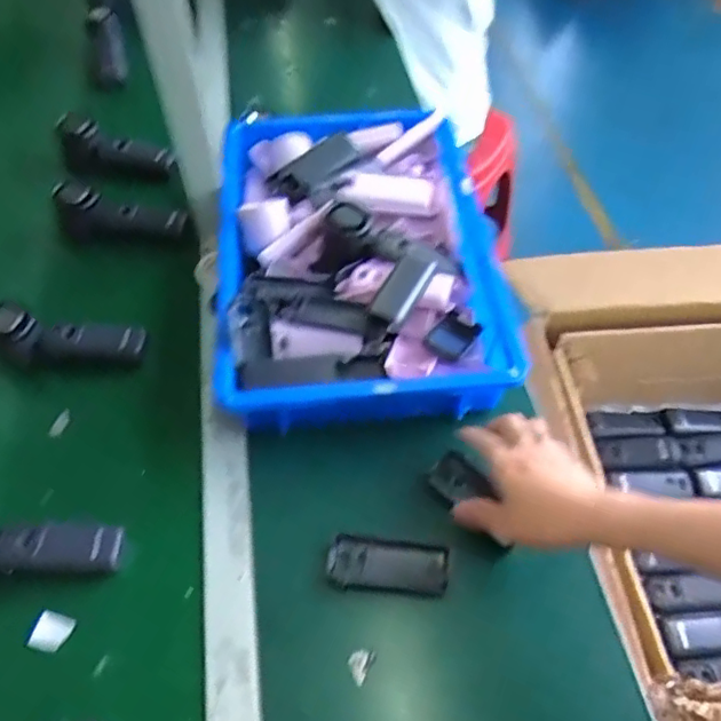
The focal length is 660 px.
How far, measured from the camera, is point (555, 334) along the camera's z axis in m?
0.78

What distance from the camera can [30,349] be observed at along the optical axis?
68.3cm

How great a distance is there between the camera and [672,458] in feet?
2.68

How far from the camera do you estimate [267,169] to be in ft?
2.79

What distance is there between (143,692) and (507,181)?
131.3 cm

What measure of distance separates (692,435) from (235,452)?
1.924ft

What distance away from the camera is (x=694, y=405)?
0.87 m

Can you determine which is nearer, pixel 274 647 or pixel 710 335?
pixel 710 335

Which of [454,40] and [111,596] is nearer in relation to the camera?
[111,596]

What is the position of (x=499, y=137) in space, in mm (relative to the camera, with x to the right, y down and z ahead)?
(306, -489, 1447)

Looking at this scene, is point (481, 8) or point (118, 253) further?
point (481, 8)

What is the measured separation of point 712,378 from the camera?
0.84 m

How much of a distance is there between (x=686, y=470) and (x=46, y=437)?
29.03 inches

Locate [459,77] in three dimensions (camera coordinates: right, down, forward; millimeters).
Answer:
(184, -527, 1225)

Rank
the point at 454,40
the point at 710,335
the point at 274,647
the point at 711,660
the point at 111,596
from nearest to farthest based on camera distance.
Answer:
the point at 111,596
the point at 711,660
the point at 710,335
the point at 274,647
the point at 454,40

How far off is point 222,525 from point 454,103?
93.4 cm

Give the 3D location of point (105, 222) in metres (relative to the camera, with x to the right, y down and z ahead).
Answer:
(-0.328, -0.178, 0.848)

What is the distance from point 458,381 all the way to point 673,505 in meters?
0.22

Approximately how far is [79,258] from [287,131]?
0.34 metres

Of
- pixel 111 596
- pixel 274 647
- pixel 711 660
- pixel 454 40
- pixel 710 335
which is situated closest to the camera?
pixel 111 596

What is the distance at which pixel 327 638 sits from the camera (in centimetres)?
89.6

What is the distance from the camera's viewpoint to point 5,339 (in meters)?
0.67

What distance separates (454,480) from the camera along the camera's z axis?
0.63 metres
